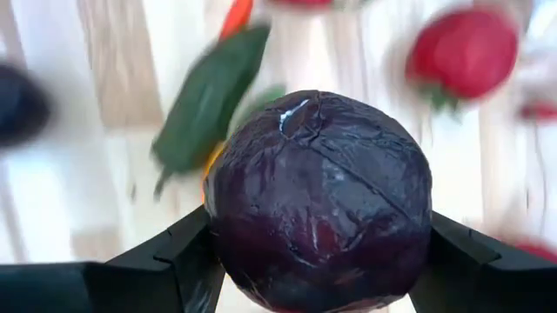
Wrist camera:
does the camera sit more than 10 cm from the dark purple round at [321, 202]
No.
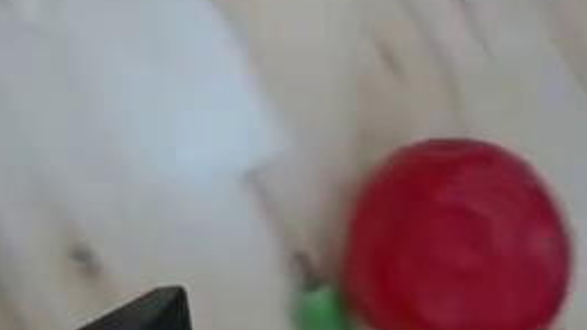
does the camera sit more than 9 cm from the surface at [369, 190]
Yes.
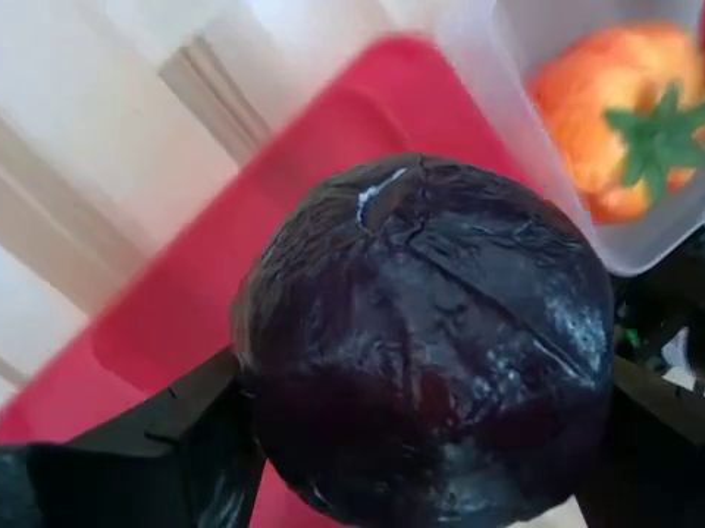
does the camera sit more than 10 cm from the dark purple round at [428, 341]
No.
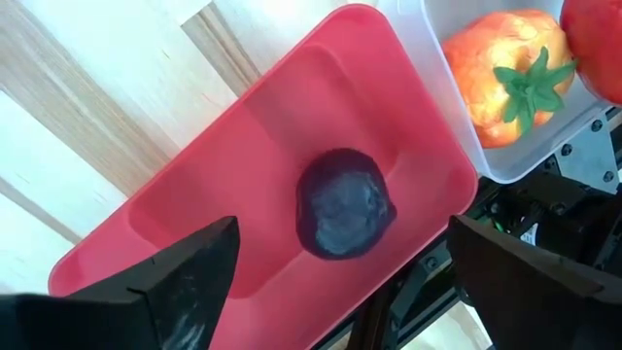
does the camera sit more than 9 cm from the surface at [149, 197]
Yes.
